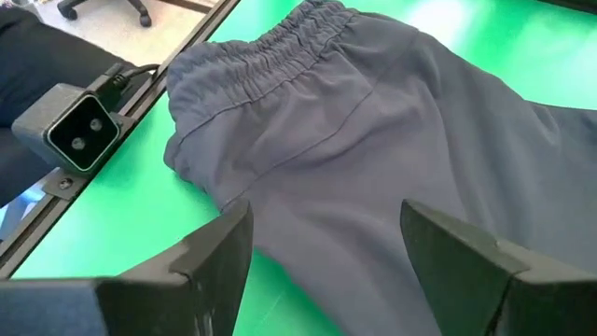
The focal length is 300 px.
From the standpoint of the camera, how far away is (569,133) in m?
0.264

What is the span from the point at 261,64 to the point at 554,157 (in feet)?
0.821

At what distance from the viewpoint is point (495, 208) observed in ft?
0.714

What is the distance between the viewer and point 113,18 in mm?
1576

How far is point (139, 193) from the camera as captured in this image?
8.84 inches

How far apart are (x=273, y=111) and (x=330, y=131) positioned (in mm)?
42

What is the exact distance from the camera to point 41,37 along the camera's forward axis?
0.504 meters

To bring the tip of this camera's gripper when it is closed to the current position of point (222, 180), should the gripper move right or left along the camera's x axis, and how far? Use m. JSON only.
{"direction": "left", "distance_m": 0.052}

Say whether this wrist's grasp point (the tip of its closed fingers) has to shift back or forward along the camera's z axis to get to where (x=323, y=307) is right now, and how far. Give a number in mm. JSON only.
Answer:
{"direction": "forward", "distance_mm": 51}

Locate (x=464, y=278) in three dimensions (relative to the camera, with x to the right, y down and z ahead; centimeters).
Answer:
(4.0, 2.7, 7.2)

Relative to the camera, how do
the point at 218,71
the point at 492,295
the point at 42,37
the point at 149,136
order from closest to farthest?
the point at 492,295, the point at 218,71, the point at 149,136, the point at 42,37

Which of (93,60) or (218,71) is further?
(93,60)

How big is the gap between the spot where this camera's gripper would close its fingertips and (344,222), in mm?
84

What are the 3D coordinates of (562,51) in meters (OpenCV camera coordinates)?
(0.311, -0.134, 0.350)

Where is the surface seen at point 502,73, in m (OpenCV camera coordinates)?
(0.221, -0.100, 0.321)

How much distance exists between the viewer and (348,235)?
0.184 metres

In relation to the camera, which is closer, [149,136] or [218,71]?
[218,71]

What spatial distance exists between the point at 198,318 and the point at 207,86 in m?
0.146

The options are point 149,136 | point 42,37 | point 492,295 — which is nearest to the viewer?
point 492,295

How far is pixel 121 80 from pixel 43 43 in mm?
408

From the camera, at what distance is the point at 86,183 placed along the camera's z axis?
8.79 inches

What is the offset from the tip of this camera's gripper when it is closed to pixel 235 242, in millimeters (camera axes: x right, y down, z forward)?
(-27, 2, -27)

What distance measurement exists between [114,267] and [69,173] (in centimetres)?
8.1

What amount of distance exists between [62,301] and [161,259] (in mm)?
31

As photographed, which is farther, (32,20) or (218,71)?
(32,20)

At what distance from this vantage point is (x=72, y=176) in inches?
8.70

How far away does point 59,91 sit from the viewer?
0.650ft
